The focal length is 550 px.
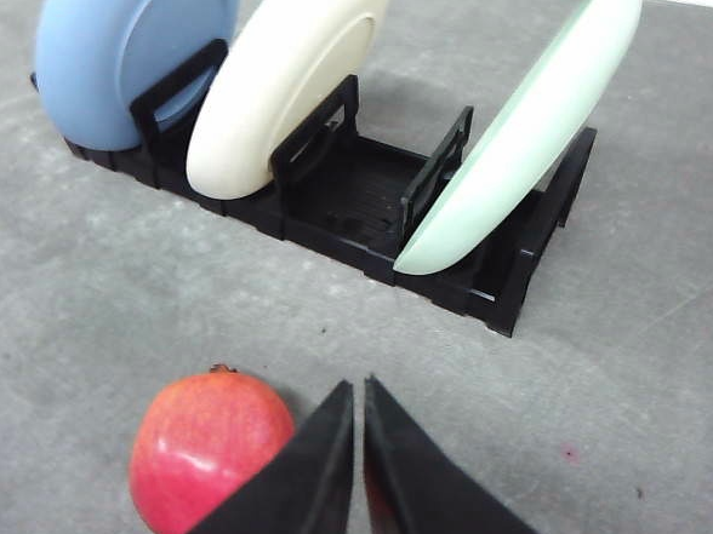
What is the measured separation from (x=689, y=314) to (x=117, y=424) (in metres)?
0.354

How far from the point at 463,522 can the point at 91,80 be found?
36.4cm

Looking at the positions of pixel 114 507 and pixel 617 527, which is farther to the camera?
pixel 114 507

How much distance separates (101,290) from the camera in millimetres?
385

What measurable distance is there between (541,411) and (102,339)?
0.277 metres

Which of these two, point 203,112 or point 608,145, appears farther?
point 608,145

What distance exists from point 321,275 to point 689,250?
25.2 cm

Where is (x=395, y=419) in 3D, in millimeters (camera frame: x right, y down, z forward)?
(7, 29, 103)

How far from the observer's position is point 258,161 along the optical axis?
0.339 metres

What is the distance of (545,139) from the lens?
229 millimetres

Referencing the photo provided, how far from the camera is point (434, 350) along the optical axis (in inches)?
13.35

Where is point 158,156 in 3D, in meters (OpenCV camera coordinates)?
(-0.155, -0.087, 0.432)

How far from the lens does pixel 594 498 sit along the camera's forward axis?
280mm

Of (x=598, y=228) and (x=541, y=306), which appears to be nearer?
(x=541, y=306)

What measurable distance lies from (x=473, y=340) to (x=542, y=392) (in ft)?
0.164

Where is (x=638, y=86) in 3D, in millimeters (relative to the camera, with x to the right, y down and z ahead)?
(254, -163, 496)

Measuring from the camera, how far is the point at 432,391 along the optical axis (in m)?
0.322

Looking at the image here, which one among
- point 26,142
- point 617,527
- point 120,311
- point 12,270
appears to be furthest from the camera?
point 26,142

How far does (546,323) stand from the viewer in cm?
34.6

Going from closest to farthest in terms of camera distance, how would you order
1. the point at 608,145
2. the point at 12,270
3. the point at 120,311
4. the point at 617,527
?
the point at 617,527, the point at 120,311, the point at 12,270, the point at 608,145

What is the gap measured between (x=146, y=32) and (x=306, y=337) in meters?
0.226

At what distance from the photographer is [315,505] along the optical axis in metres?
0.075

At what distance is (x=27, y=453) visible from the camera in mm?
314
